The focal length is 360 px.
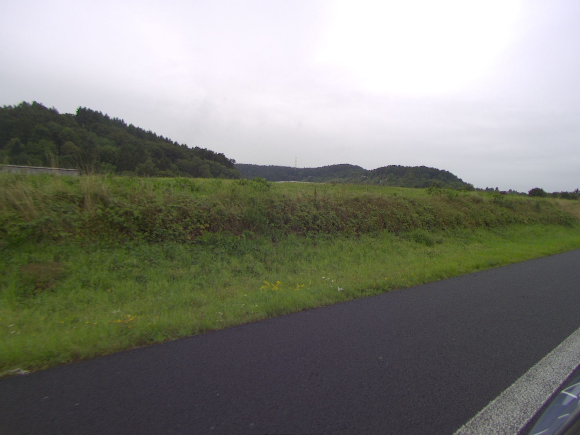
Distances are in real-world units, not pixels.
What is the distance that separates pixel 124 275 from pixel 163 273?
75cm

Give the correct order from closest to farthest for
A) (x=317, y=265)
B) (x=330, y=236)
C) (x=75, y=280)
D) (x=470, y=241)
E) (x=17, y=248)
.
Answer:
(x=75, y=280)
(x=17, y=248)
(x=317, y=265)
(x=330, y=236)
(x=470, y=241)

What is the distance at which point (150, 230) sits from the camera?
9091 mm

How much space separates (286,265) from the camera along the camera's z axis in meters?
9.62

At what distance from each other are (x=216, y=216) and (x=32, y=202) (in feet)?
14.3

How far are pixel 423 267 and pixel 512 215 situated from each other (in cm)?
1961

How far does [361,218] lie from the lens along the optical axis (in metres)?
14.8

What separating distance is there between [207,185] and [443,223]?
1211cm

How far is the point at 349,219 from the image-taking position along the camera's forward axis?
14.3m

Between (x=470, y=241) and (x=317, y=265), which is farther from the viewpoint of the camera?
(x=470, y=241)

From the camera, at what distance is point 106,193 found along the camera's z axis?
8.94 meters

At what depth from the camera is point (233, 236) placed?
388 inches

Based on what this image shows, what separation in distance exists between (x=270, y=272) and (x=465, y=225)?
1527cm

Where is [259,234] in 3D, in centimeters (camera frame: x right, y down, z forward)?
(-92, 50, 1098)

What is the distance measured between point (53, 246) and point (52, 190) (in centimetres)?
196

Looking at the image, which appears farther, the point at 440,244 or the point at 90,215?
the point at 440,244

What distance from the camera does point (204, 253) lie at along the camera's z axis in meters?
8.93

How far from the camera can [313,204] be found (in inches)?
557

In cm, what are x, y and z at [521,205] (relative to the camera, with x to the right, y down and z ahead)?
(1866, -95, 2931)

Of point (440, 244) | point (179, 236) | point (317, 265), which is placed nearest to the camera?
point (179, 236)

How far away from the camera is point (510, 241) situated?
19.8 m

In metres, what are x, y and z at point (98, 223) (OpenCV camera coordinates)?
(-4.45, 0.14, 8.29)

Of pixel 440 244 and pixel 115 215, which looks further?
pixel 440 244
